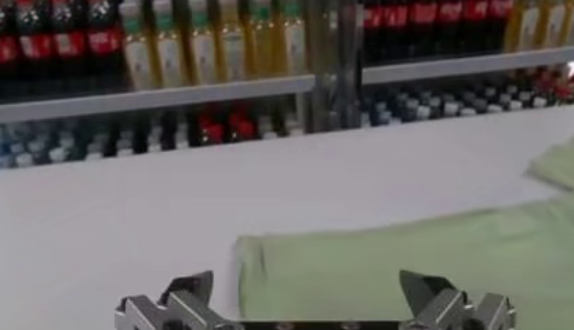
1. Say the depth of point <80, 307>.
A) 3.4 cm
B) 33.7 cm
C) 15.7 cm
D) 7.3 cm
B
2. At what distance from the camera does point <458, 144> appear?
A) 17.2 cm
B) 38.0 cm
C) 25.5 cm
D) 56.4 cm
D
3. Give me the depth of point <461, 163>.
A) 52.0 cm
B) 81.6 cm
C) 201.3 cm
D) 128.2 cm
A
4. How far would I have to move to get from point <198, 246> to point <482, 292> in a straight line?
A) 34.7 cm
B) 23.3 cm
B
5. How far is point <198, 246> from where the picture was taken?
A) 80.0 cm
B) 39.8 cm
B
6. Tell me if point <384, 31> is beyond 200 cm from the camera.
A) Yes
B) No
B
